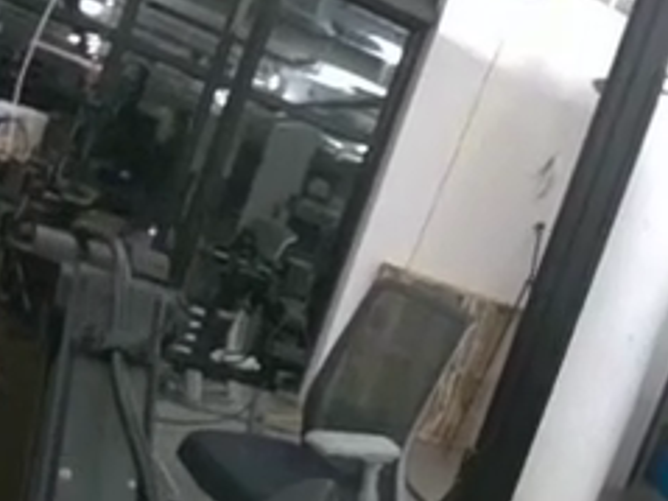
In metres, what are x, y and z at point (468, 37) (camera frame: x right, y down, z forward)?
(0.680, -1.047, 4.572)

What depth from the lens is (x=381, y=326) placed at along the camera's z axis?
2.864 m

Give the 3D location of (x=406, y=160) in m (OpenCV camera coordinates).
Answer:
(0.377, -0.437, 4.578)

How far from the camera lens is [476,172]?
14.941 ft

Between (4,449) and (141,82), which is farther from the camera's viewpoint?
(141,82)

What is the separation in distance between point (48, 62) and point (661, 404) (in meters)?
3.526

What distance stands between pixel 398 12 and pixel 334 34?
0.337 m

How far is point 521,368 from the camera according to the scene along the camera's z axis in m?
0.696

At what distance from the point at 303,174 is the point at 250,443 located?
2237mm

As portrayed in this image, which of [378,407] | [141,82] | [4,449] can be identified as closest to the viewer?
[4,449]

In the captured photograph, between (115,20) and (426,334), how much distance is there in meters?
2.440

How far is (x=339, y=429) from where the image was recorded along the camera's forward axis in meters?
2.582

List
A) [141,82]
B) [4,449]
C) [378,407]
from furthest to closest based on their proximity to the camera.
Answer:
[141,82]
[378,407]
[4,449]

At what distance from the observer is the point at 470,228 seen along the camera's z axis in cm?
455.8

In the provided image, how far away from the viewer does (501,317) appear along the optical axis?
455.9 cm

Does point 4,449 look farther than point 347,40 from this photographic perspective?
No

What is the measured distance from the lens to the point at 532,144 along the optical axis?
4.554m

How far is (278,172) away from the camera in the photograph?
4639 millimetres

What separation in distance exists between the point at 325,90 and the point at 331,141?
0.247 metres

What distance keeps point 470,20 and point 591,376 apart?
187.6 cm

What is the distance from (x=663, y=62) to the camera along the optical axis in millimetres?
691

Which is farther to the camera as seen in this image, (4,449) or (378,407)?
(378,407)

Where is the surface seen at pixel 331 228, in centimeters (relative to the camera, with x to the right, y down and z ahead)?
(0.5, -10.3, 463.0)
